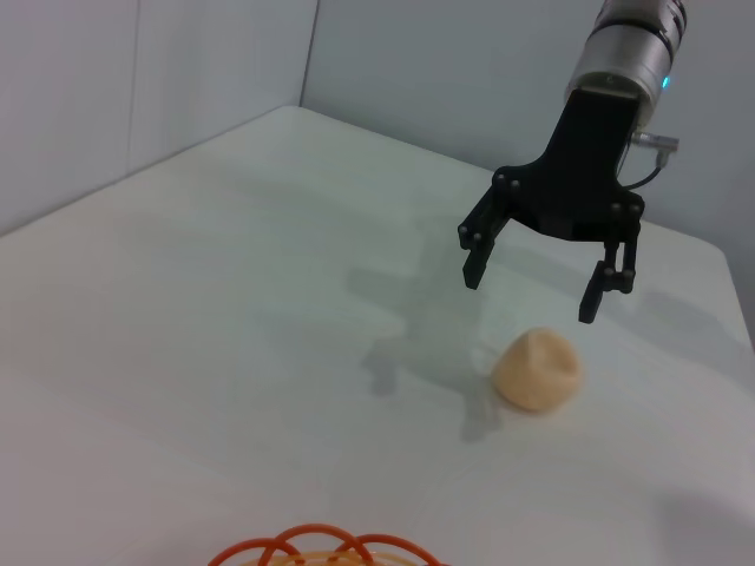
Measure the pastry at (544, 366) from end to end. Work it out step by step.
Physical span: about 6.0 cm
Edge pixels: (511, 404), (567, 341)
Span in the image = sqrt((567 - 511)^2 + (404 - 341)^2) = 84 px
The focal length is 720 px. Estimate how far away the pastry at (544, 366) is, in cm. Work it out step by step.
Depth = focal length * physical span / span in the image = 720 * 6.0 / 84 = 51.4 cm
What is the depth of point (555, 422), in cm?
50.3
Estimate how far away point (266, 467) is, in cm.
40.3
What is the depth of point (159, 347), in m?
0.471
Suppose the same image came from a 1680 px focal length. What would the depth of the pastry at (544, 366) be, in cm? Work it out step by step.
Depth = focal length * physical span / span in the image = 1680 * 6.0 / 84 = 120.0 cm
